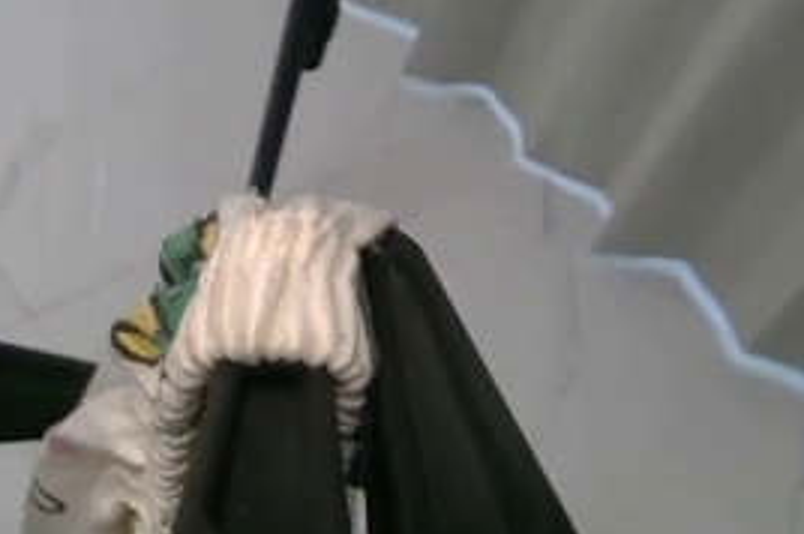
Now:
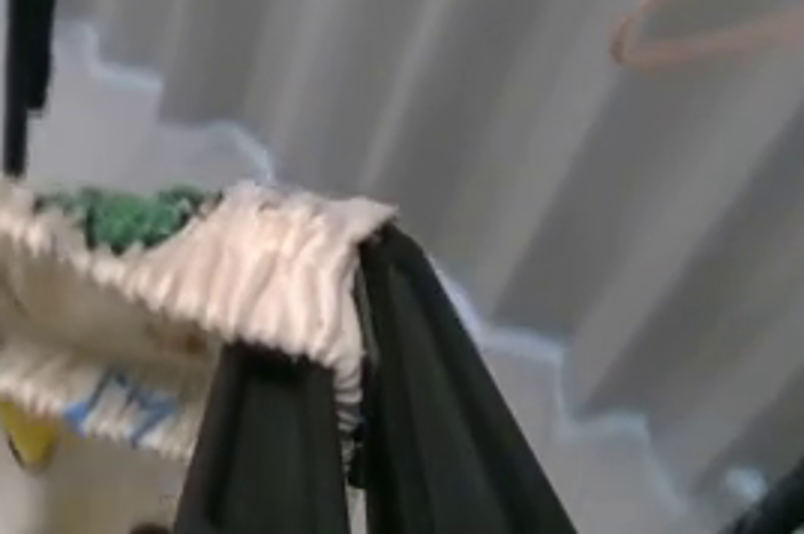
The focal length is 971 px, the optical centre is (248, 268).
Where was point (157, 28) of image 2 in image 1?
out of view
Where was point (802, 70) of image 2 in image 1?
out of view
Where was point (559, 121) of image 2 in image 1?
out of view
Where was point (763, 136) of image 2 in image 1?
out of view
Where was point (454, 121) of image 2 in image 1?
[757, 118]
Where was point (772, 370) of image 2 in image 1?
out of view
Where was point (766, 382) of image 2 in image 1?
out of view
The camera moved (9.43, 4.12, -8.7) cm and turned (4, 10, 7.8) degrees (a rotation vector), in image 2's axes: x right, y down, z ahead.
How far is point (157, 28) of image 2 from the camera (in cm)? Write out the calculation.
In image 1: out of view, so can't triangulate
Estimated depth ≈ 168.5 cm
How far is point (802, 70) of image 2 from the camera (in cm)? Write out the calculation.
In image 1: out of view, so can't triangulate
Estimated depth ≈ 103.9 cm
